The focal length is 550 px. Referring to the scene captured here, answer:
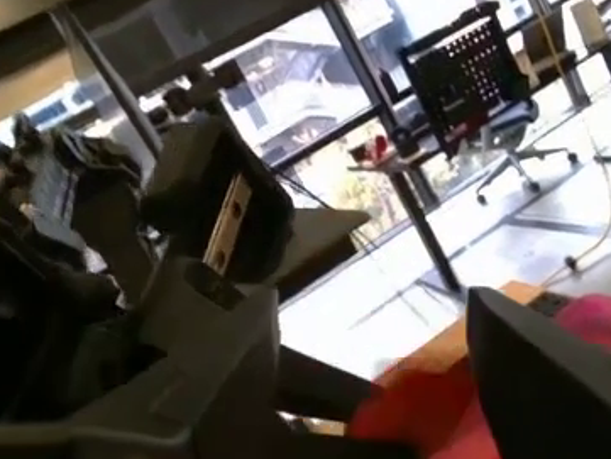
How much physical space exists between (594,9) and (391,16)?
1.439m

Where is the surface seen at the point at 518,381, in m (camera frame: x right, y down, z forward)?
(0.033, 0.023, 0.083)

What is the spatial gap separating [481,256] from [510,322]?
125.97 inches

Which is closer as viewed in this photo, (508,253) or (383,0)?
(508,253)

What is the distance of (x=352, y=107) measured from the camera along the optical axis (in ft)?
12.233

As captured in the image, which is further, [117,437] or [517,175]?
[517,175]

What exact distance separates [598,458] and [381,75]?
383.5 centimetres

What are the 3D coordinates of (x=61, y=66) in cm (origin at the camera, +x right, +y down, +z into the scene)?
(-136.6, -91.4, 310.6)

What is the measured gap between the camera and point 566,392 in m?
0.070

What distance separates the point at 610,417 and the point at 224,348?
4.9 centimetres

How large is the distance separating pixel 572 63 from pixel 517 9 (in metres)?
1.642

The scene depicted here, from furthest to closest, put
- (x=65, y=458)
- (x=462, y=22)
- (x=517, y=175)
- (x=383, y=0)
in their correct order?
(x=517, y=175) → (x=383, y=0) → (x=462, y=22) → (x=65, y=458)

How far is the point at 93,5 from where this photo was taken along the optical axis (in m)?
3.088

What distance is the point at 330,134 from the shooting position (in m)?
3.688

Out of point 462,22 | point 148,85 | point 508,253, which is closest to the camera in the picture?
point 462,22

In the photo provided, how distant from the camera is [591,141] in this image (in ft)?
11.808

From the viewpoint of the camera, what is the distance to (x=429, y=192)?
3.964 m

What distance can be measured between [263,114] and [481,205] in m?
1.629

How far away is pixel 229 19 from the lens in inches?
130.78

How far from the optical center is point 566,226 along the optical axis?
2.935 meters

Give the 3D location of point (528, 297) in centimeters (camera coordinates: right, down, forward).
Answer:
(28.6, 8.6, 69.2)

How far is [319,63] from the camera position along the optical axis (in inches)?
143.11

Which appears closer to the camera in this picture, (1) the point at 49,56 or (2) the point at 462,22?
(2) the point at 462,22
